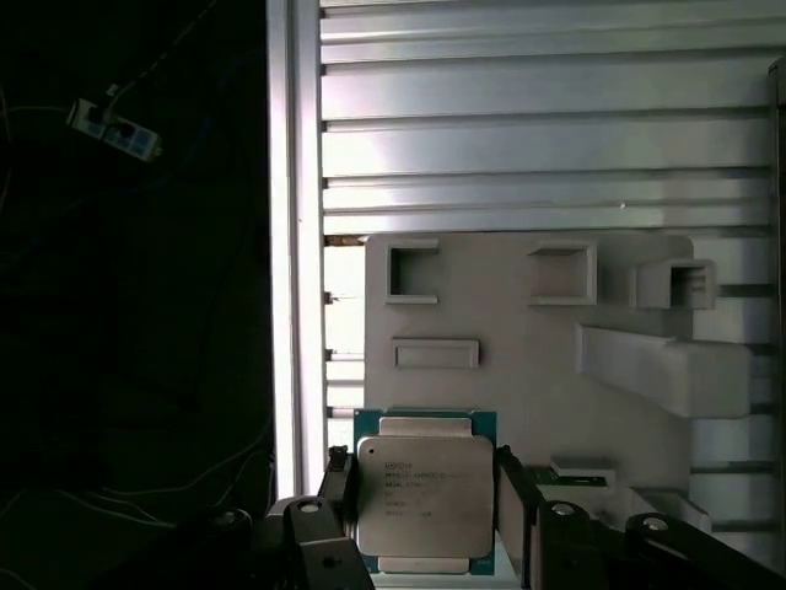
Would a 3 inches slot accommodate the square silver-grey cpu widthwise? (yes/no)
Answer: Yes.
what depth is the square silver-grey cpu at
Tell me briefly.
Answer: Approximately 5.9 inches.
